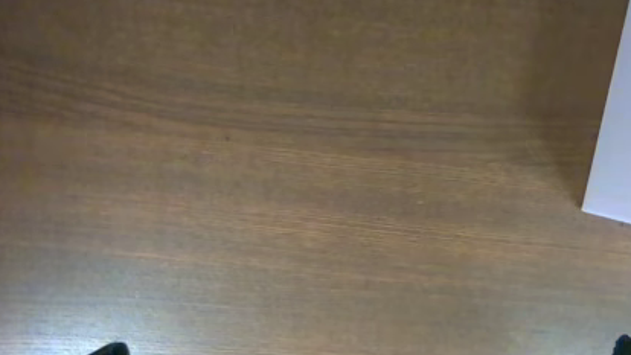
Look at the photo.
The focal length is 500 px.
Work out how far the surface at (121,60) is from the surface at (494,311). 35.3 centimeters
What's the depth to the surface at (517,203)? 37.1 centimeters
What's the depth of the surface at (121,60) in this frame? 40.8 centimeters
